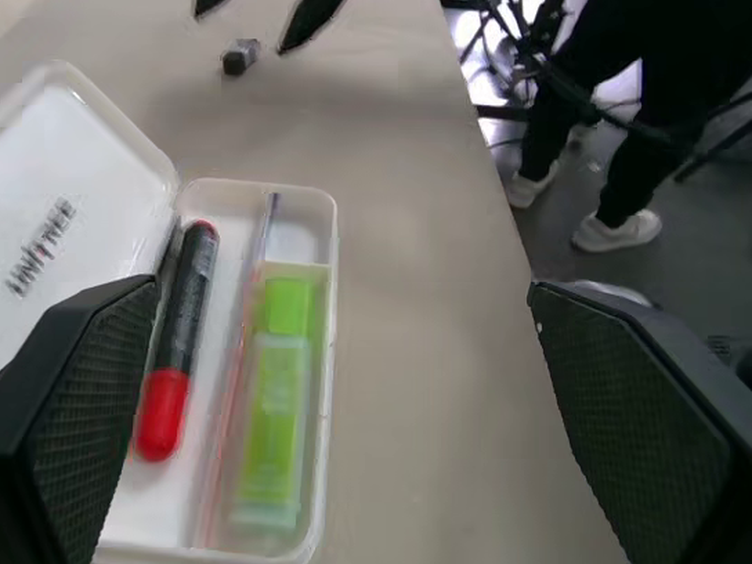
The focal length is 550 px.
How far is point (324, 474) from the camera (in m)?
0.201
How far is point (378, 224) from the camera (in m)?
0.311
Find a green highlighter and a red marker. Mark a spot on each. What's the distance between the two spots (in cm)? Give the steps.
Green highlighter: at (268, 488), depth ≈ 19.3 cm
Red marker: at (166, 384), depth ≈ 21.0 cm
Difference across the image ≈ 5.2 cm
Depth difference = 21.0 - 19.3 = 1.7 cm
Total distance = √(difference across the image² + depth difference²) = √(5.2² + 1.7²) = 5.5 cm
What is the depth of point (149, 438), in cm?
19.7
